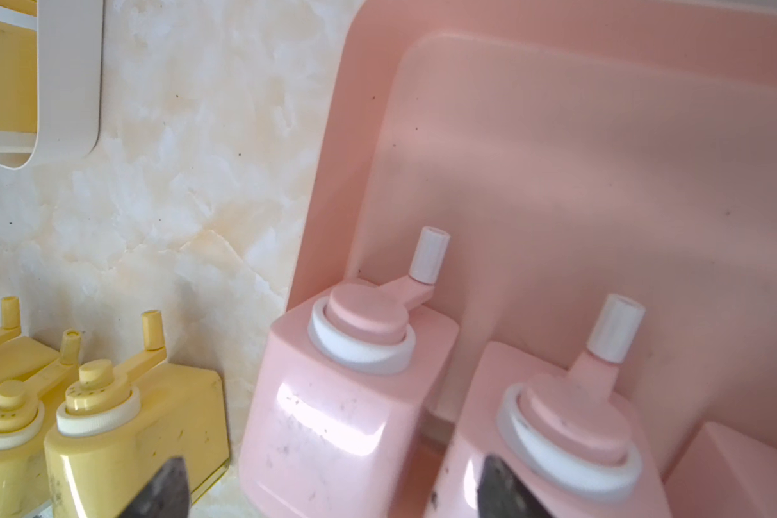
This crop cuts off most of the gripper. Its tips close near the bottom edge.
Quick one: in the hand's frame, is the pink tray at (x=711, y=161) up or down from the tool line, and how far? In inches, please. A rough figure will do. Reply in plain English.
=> Move 2 inches up.
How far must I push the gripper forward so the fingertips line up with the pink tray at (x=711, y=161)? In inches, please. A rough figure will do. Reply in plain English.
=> It's 3 inches.
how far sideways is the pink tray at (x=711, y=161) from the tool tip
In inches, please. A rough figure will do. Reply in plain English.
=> It comes to 5 inches right.
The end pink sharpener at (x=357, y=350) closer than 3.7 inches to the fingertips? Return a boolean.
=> true
